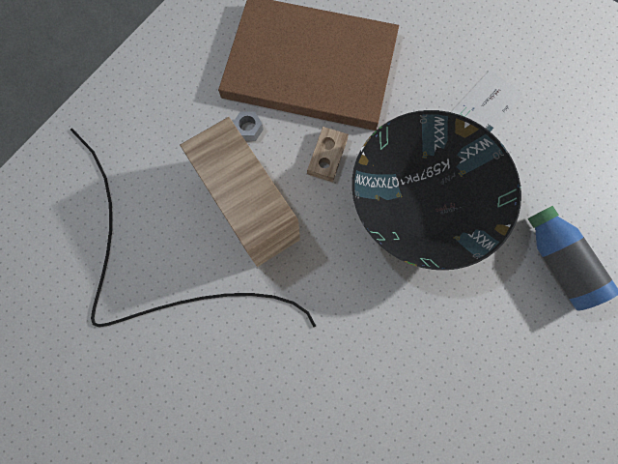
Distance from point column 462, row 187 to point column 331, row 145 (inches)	6.5 inches
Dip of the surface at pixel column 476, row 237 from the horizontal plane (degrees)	52°
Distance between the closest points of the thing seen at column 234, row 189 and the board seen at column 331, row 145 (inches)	2.1 inches
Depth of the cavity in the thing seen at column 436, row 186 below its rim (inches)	2.5 inches
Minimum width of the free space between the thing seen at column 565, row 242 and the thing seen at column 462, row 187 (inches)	1.8 inches
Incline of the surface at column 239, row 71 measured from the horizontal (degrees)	0°
